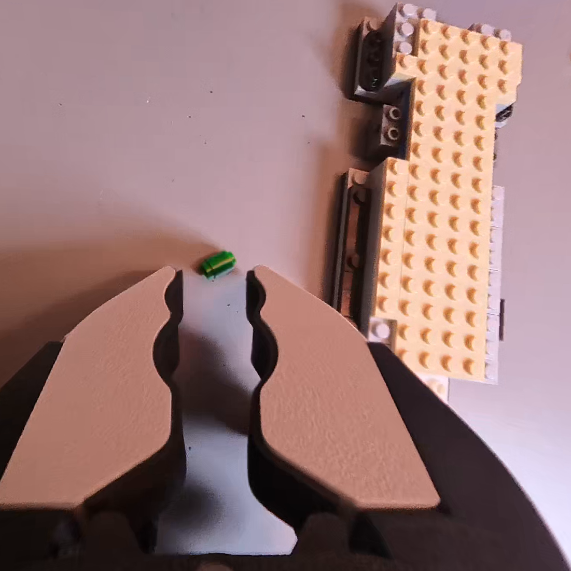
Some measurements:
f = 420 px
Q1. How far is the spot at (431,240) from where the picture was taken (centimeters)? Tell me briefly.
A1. The z-distance from the camera to the spot at (431,240) is 15.4 cm.

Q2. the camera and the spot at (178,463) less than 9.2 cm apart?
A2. yes

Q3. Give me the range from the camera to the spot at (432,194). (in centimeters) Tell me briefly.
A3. Along the camera's viewing axis, the spot at (432,194) is 15.8 cm out.

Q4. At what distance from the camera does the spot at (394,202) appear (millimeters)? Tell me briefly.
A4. Measured from the camera, the spot at (394,202) is 153 mm away.

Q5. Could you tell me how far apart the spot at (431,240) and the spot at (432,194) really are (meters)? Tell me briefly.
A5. Measured in 3D, the distance from the spot at (431,240) to the spot at (432,194) is 0.017 m.

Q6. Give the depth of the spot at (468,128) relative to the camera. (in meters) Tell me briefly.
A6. The range from the camera to the spot at (468,128) is 0.167 m.

